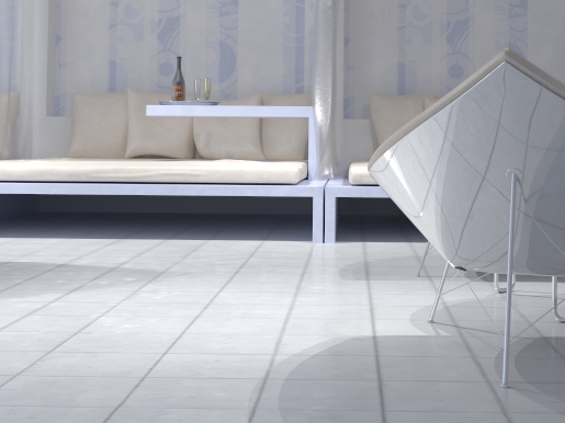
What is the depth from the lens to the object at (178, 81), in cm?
620.3
